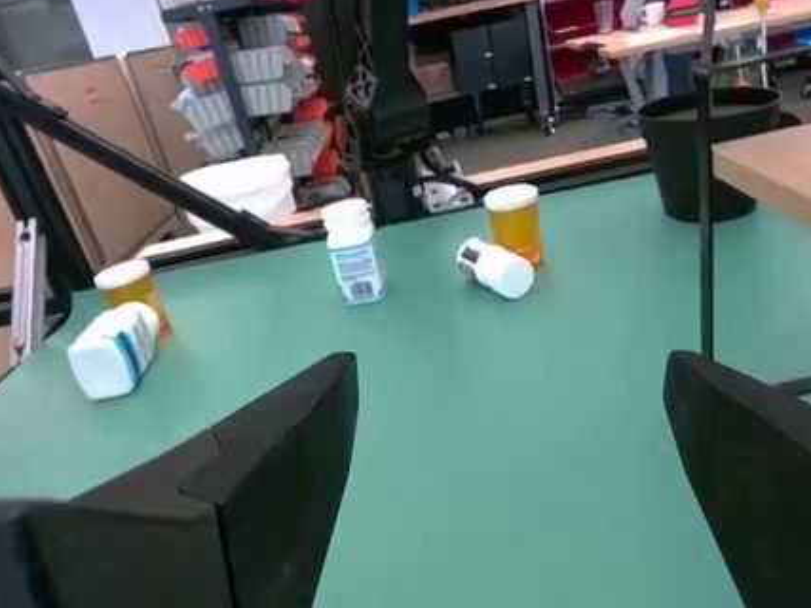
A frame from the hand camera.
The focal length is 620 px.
lateral correction for the white-capped bottle at x=344, y=215 = Left 3.9 inches.
gripper approach offset of the white-capped bottle at x=344, y=215 = 15.6 inches.
the white cap at x=509, y=198 separation from fingertips = 16.3 inches.
